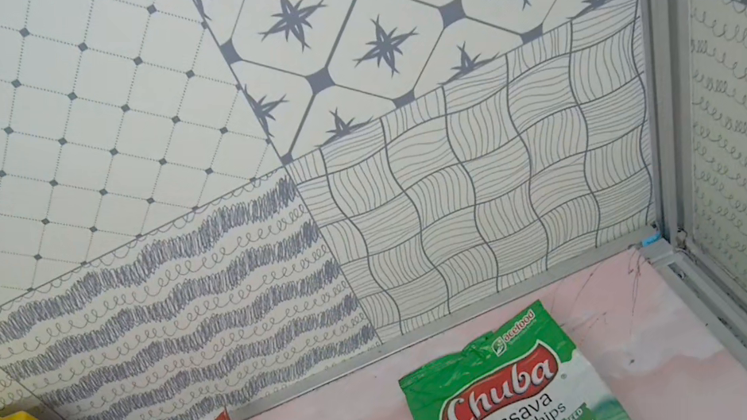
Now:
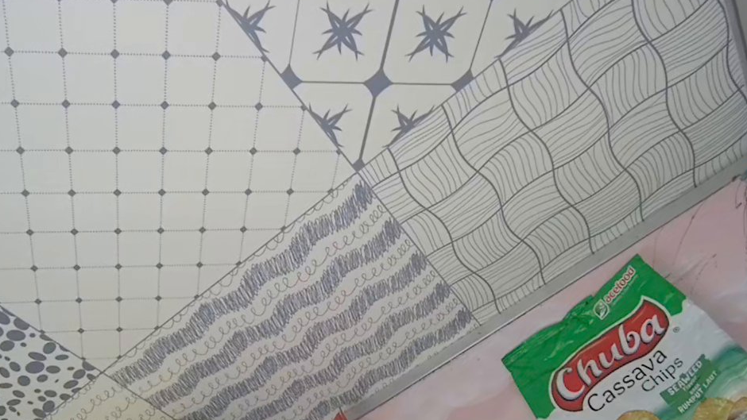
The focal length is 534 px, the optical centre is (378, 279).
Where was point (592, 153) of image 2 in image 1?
[512, 197]
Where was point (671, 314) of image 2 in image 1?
[561, 361]
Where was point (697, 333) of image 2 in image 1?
[581, 382]
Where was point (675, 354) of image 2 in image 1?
[560, 399]
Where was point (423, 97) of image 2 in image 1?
[363, 106]
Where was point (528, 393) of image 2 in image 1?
[419, 417]
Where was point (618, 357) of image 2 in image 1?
[508, 395]
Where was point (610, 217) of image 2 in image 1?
[519, 260]
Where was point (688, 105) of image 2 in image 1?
[602, 171]
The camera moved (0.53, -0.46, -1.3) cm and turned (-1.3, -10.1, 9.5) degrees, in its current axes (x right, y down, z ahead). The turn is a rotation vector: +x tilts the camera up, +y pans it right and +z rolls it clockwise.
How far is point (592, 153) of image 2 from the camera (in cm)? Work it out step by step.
Match in image 1: (512, 197)
Lens distortion: small, but non-square pixels can throw off triangulation
Depth ≈ 60.0 cm
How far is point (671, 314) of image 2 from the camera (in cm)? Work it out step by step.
Match in image 1: (561, 361)
Lens distortion: small
Corrected for the turn = (561, 361) rotated by (1.3, 10.1, -9.5) degrees = (684, 313)
Disparity in x = 684 - 671 = 13 px
Pixels from centre = 684 - 378 = 306 px
Depth = (focal length × move right - pixels from centre × move ahead) / disparity = (534 × 0.53 - 306 × (-1.3)) / 13 = (283.02 - (-397.8)) / 13 = 680.82 / 13 = 52.4 cm
